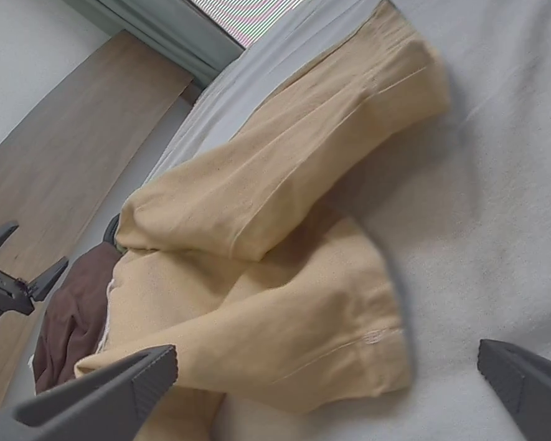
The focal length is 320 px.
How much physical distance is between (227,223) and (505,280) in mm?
122

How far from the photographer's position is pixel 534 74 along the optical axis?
0.090m

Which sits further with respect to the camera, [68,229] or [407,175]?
[68,229]

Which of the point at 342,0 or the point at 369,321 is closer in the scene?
the point at 369,321

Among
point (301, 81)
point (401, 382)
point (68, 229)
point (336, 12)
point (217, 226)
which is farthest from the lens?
point (68, 229)

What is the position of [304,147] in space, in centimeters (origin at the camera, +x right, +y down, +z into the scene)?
(1.1, -2.9, 12.5)

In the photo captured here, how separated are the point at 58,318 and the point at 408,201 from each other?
609mm

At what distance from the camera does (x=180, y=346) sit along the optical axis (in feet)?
0.391

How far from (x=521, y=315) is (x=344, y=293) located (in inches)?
2.07

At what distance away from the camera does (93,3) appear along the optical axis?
1.100 metres

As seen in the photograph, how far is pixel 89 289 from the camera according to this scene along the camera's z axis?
0.516 m

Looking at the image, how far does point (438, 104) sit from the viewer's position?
9.6 cm

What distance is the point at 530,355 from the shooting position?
0.057m

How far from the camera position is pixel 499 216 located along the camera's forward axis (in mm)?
82

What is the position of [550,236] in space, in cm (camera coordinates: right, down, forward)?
(7.1, 0.6, 6.6)

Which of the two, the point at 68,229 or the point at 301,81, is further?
the point at 68,229

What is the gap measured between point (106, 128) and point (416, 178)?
1.223m

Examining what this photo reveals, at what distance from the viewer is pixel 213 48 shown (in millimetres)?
1203

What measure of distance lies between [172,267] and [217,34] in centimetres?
122.0

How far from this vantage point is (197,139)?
2.039 ft

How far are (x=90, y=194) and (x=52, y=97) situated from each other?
1.285ft

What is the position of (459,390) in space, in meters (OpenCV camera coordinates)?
(0.045, 0.045, 0.070)

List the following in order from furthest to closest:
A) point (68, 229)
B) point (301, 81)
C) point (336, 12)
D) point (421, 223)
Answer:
point (68, 229) → point (336, 12) → point (301, 81) → point (421, 223)
